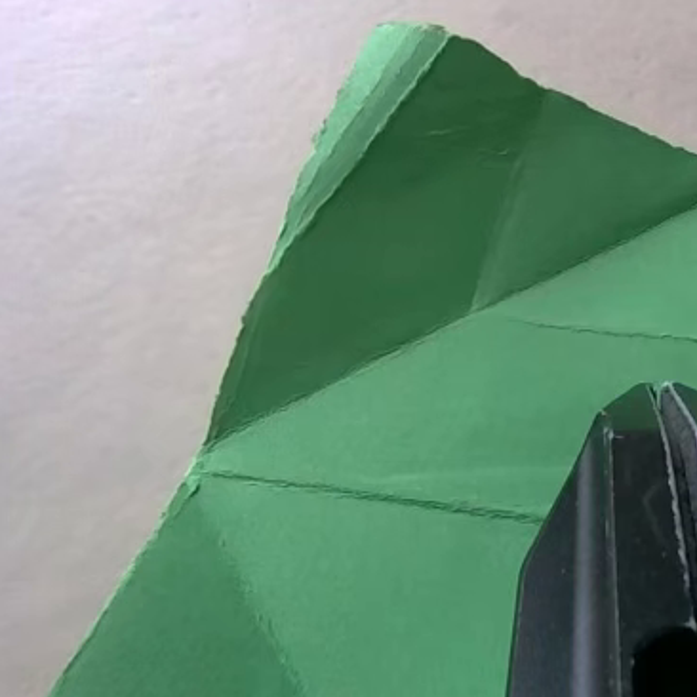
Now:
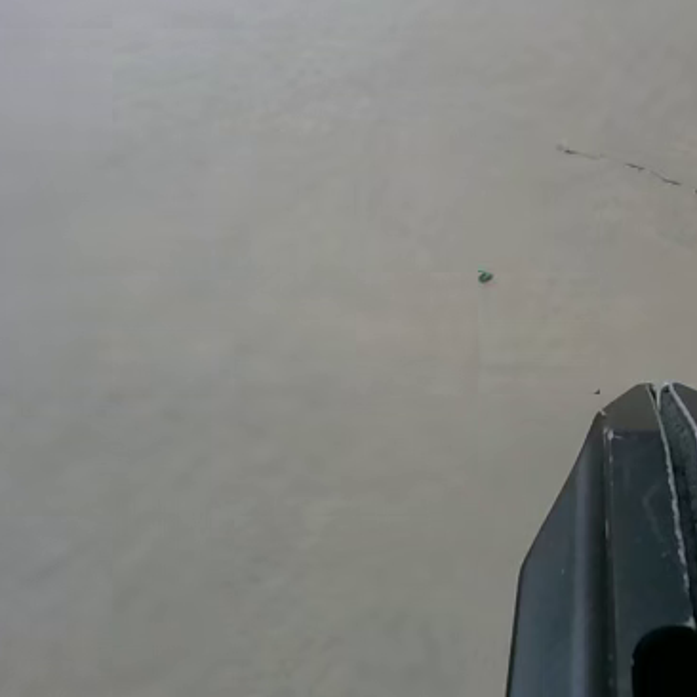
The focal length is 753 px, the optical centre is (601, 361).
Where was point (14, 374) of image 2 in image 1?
out of view
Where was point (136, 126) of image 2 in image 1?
out of view
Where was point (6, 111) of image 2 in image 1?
out of view
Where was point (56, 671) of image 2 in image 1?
out of view
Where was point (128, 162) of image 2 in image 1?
out of view
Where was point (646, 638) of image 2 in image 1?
on the gripper
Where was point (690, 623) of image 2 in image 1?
on the gripper
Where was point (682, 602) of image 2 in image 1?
on the gripper
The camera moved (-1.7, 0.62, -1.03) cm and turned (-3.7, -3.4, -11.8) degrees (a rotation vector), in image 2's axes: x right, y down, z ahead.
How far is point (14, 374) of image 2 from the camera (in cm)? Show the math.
Same point in image 1: out of view, so can't triangulate
Depth ~ 9.4 cm
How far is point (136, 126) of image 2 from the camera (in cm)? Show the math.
Same point in image 1: out of view, so can't triangulate
Depth ~ 11.8 cm
